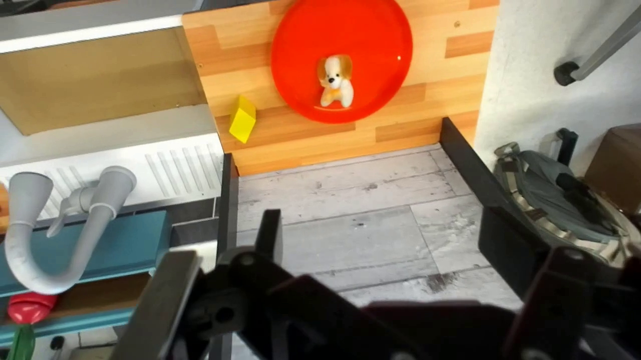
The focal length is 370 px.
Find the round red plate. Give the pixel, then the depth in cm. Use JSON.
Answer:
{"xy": [378, 45], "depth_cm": 47.7}

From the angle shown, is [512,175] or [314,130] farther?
[512,175]

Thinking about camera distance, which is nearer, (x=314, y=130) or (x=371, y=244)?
(x=371, y=244)

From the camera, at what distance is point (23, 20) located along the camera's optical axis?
1.639 feet

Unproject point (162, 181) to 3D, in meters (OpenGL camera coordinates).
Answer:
(-0.252, 0.000, -0.582)

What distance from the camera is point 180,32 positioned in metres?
0.50

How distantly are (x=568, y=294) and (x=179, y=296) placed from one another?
9.9cm

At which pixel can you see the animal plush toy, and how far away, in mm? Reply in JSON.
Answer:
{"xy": [337, 82], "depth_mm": 452}

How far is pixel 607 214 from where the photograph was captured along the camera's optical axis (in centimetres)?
112.9

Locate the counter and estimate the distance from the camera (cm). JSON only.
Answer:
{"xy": [295, 137], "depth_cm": 54.9}

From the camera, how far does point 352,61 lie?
0.48 meters

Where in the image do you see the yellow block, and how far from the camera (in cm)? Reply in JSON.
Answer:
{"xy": [243, 120], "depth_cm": 48.6}

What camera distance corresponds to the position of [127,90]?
0.55 metres

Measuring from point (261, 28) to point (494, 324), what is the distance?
0.44 m

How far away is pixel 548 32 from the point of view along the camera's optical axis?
1.04m

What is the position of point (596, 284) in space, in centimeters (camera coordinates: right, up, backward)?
(8.3, -3.1, -11.1)

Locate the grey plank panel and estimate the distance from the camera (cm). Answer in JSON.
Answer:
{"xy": [360, 235], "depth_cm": 46.2}

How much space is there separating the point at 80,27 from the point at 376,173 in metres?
0.42

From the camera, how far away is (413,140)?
1.862 ft

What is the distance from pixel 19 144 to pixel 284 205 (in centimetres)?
42.9

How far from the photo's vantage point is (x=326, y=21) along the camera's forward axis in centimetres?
45.2

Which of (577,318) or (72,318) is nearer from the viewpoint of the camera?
(577,318)
